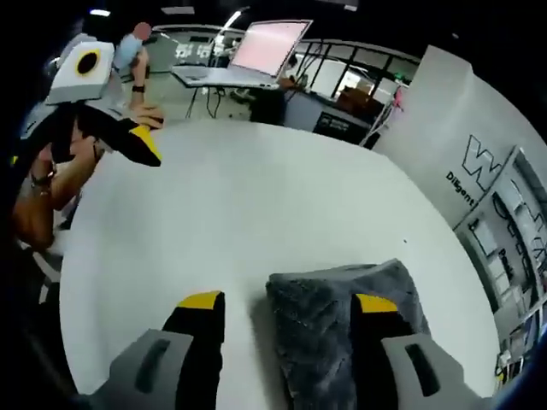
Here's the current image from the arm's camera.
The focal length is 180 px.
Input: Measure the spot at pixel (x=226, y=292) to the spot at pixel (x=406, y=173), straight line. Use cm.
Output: 268.2 cm
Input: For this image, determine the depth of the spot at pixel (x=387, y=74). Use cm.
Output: 228.1 cm
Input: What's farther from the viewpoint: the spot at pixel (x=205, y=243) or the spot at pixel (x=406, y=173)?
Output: the spot at pixel (x=406, y=173)
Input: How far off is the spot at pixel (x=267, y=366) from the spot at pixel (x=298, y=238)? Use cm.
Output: 15.8 cm
